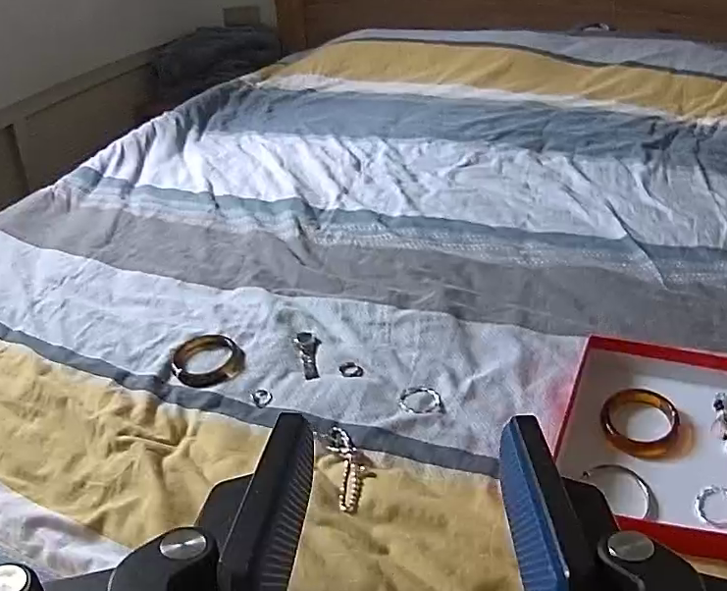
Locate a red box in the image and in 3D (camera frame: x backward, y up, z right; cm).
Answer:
(707, 541), at (-36.4, -18.3, 24.8)

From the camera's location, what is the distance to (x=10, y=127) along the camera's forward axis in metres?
1.580

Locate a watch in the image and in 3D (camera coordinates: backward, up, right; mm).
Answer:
(307, 354), at (-635, -62, -59)

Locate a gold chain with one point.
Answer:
[349, 467]

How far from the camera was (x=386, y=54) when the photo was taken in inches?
64.37

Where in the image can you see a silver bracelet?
(423,401)

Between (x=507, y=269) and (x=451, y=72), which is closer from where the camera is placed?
(x=507, y=269)

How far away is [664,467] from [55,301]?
0.746m

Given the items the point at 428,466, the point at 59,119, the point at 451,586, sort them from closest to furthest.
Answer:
the point at 451,586 → the point at 428,466 → the point at 59,119

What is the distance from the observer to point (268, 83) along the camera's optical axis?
164.7 centimetres

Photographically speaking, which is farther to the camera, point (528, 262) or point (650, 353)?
point (528, 262)

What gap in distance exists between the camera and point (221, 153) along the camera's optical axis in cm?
120.8

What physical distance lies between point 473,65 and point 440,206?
2.585 ft

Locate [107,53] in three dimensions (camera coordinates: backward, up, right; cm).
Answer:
(-186.7, 83.3, -91.0)

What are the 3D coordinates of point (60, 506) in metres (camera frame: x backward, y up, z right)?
(-0.478, -0.191, -0.278)

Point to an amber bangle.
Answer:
[649,450]

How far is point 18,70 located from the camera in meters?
1.540

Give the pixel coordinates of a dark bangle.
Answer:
[207, 381]

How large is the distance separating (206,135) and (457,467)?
1082 millimetres

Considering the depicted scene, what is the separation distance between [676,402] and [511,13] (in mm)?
1631

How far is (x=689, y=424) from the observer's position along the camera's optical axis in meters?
0.491

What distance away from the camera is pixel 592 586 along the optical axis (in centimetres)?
7.1

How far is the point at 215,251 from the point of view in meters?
0.847
